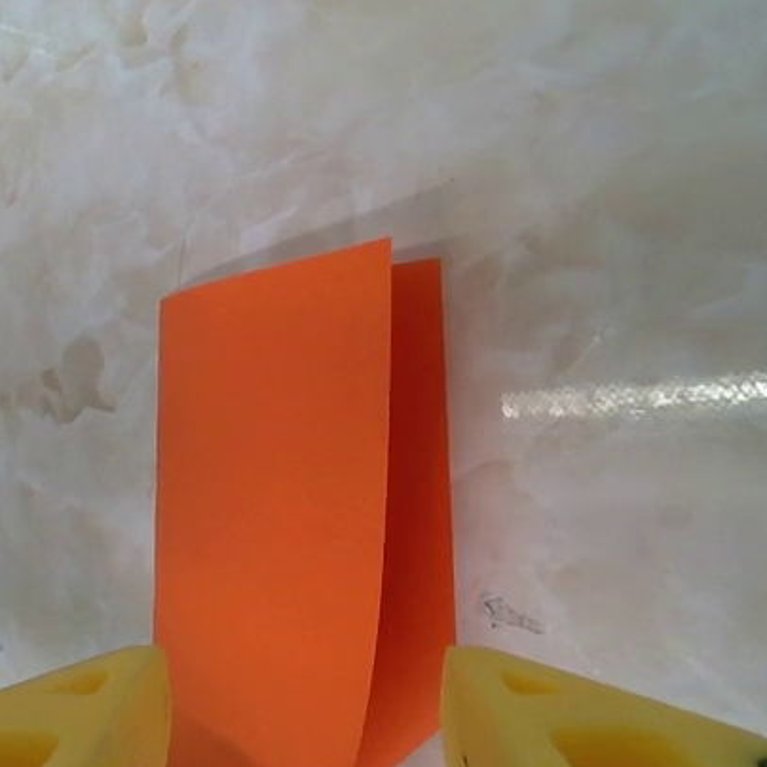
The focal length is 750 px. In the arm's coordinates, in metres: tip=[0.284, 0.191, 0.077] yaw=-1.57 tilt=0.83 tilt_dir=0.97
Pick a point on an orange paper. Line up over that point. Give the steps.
Orange paper: pixel (304, 566)
Where the gripper would land: (544, 575)
Error right in the image ~ -0.038 m
Error up in the image ~ 0.001 m
Image right, in the arm's axes = (cos(yaw), sin(yaw)) = (cos(-1.57), sin(-1.57)) = (0.001, -1.000)
Image up, in the arm's axes = (-sin(yaw), cos(yaw)) = (1.000, 0.001)
Move = error right * image right + error up * image up = -0.038 * (0.001, -1.000) + 0.001 * (1.000, 0.001) = (0.001, 0.038) m
New position = tip + move = (0.284, 0.191) + (0.001, 0.038) = (0.285, 0.229) m
Distance to move = sqrt(0.001**2 + 0.038**2) = 0.038 m
Already lined up (within 0.02 m)? 0.038 >= 0.02, so no
